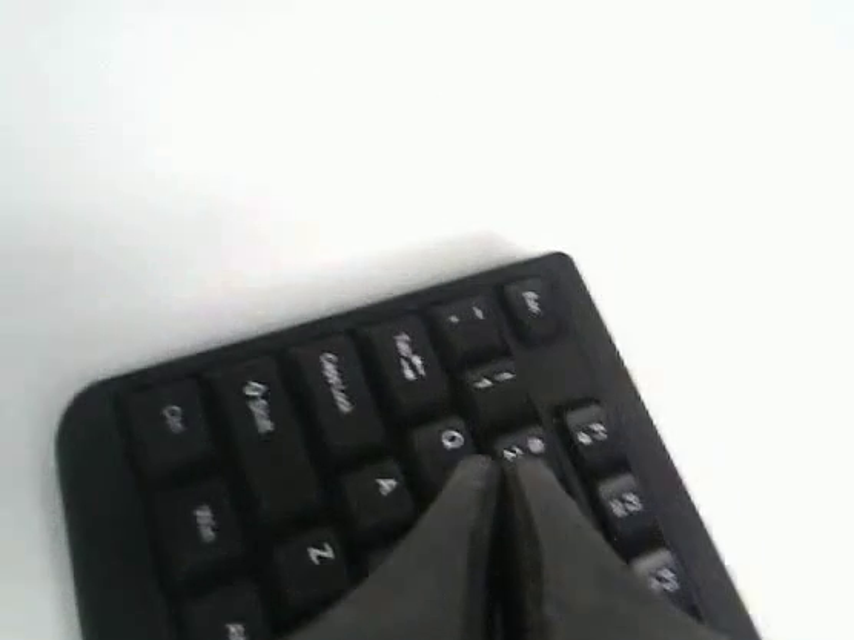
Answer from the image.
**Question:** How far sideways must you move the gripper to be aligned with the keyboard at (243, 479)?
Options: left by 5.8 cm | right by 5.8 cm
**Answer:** left by 5.8 cm

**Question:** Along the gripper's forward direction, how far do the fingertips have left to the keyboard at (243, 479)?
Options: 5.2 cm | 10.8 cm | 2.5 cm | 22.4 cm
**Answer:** 5.2 cm

